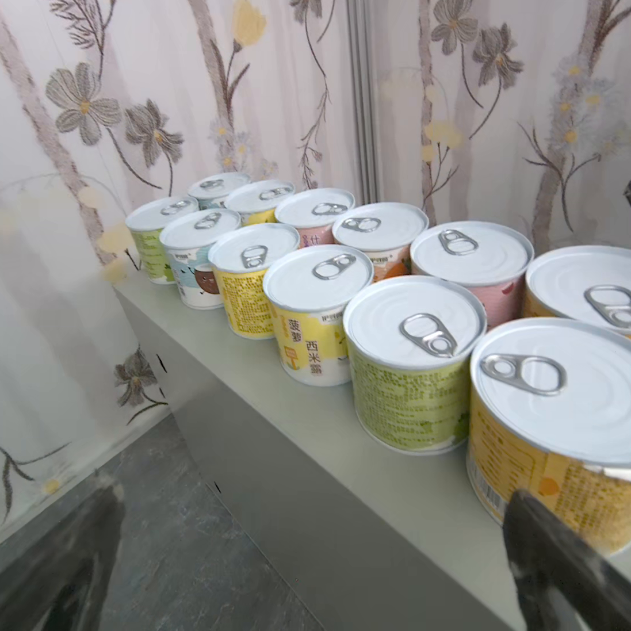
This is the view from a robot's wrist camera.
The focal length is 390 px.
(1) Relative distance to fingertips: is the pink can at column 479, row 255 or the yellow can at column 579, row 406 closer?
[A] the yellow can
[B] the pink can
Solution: [A]
